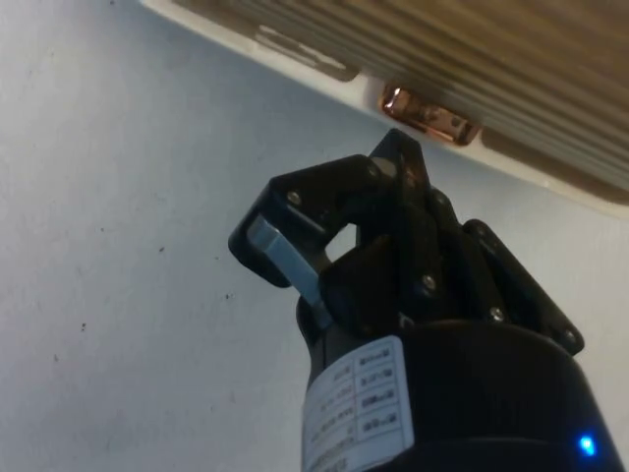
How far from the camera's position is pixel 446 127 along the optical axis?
256 mm

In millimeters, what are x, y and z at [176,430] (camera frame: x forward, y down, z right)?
(463, 141, -108)

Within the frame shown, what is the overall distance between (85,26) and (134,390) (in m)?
0.253

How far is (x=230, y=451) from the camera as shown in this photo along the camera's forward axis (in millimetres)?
478

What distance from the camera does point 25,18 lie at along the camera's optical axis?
1.127 feet

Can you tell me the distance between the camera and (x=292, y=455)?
1.603ft

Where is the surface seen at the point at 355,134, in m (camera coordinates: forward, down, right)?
(0.397, -0.075, 0.026)

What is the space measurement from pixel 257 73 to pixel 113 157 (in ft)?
0.344

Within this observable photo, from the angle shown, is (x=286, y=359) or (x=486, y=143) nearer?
(x=486, y=143)

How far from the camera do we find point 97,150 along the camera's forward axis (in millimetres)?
377

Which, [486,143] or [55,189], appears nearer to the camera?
[486,143]

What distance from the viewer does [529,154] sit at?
263mm

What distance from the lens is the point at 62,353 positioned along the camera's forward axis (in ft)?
1.394

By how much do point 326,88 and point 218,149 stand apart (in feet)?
0.514

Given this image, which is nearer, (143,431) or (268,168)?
(268,168)

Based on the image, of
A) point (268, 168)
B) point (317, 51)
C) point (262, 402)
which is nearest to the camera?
point (317, 51)

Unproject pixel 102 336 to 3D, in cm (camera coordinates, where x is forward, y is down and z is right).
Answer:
(42.5, 6.4, -15.1)

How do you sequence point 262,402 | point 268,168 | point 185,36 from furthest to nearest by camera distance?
point 262,402, point 268,168, point 185,36

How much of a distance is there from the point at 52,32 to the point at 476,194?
0.951ft

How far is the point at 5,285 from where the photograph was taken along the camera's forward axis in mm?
400

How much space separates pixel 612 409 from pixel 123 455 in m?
0.408

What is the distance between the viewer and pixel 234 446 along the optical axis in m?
0.477

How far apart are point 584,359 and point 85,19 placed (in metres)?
0.443
